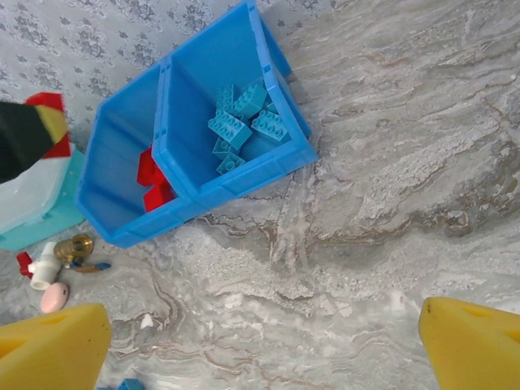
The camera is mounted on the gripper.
Prompt: I'm curious how wide the blue brick at (228, 127) is. (Unit: centimeters)
Response: 3.2 cm.

Prompt: Nearer to camera: the blue brick at (228, 127), or the brass fitting?
Response: The blue brick.

Prompt: Tell me how far into the scene the blue lego at (233, 160) sits, measured from the camera. (Unit: centimeters)
Response: 42.6 cm.

